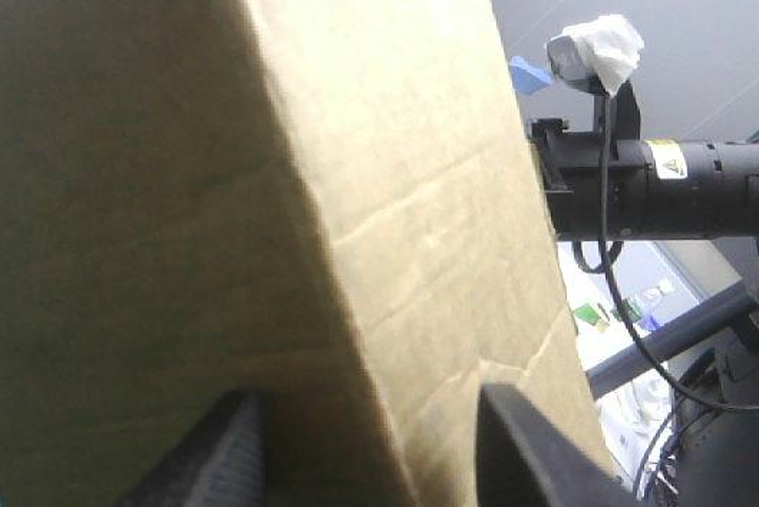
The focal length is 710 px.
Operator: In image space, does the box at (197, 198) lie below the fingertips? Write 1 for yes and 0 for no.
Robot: 0
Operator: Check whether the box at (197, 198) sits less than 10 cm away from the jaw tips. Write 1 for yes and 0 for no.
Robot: 1
